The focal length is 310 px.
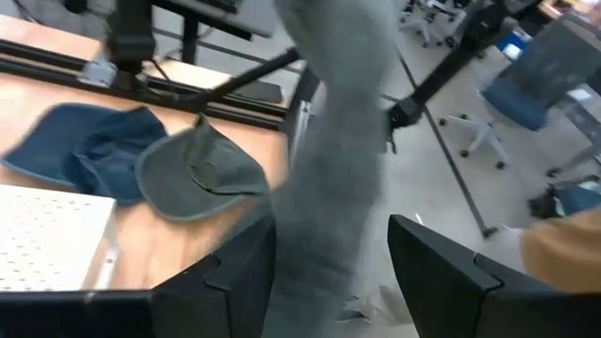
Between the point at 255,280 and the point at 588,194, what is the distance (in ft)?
9.41

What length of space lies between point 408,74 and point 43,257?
12.060ft

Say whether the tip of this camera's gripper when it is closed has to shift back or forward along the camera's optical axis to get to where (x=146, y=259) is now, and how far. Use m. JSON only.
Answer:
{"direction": "forward", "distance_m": 0.351}

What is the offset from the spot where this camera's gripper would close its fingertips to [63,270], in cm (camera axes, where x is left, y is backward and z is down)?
(24.9, -19.0, 8.0)

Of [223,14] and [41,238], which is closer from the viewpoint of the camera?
[41,238]

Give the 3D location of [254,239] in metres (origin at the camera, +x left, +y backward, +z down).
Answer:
(0.013, -0.082, 0.018)

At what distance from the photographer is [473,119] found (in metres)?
3.21

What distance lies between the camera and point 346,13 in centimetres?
8.6

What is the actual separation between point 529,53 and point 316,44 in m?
3.40

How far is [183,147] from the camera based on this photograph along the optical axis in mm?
563

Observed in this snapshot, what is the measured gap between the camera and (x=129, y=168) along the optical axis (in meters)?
0.52

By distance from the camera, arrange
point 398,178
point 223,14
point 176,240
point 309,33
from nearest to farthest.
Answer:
point 309,33, point 176,240, point 223,14, point 398,178

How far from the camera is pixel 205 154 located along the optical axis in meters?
0.59

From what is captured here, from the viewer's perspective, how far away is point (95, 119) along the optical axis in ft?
1.78

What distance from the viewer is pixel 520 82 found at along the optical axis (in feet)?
8.90

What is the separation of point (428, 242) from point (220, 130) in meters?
0.66

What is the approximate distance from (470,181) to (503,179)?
0.47m

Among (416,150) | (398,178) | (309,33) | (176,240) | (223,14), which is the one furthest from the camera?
(416,150)

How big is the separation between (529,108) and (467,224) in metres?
1.22

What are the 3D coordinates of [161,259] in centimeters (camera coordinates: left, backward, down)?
(21.8, -46.8, 13.6)

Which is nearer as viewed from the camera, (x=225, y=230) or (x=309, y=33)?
(x=309, y=33)

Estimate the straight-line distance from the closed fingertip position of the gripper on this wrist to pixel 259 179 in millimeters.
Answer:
527

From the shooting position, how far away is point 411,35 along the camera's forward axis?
424.8 centimetres

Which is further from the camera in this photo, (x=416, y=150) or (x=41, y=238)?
(x=416, y=150)

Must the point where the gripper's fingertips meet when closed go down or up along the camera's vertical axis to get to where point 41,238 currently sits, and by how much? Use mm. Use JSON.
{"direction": "down", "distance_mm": 50}

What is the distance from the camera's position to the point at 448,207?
222.8 centimetres

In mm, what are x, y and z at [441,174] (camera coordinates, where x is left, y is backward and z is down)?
(-1134, -2470, 17)
